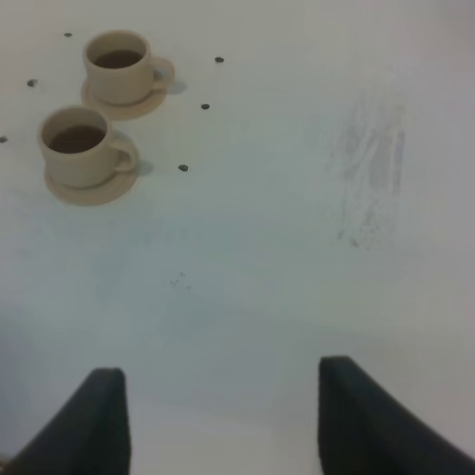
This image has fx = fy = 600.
How far away along the pointing direction is the handle at (x=160, y=84) from the gripper fingertips?

17.0 in

From the wrist cam's point of view, where is the handle at (x=160, y=84) relative to the gripper's aim, horizontally and vertically?

Left 1.2 in, up 0.0 in

